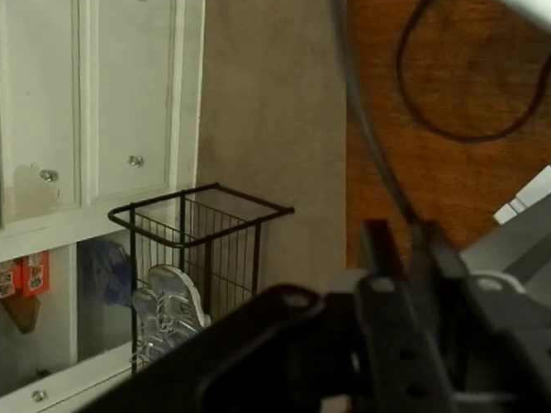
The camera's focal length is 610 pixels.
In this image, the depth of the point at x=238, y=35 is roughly 167 centimeters.
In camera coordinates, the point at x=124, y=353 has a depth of 193 centimeters.
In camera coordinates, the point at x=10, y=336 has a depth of 182 centimeters.
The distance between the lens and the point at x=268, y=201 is 171 centimeters.
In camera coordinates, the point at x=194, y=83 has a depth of 178 centimeters.
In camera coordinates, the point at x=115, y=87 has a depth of 160 centimeters.
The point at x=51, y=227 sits 158 centimeters from the camera.
